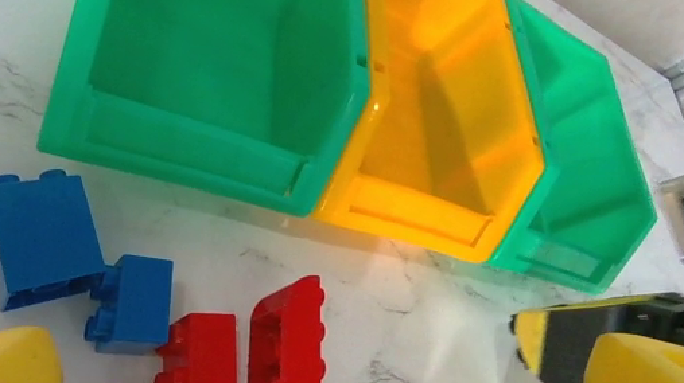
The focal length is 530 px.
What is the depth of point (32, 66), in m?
0.24
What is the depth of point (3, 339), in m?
0.09
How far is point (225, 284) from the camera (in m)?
0.25
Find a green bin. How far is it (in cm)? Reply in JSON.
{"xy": [213, 71], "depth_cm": 29.0}
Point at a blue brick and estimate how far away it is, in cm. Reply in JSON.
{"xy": [45, 257], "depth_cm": 17.9}
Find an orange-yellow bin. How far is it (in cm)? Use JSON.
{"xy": [440, 165], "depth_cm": 34.8}
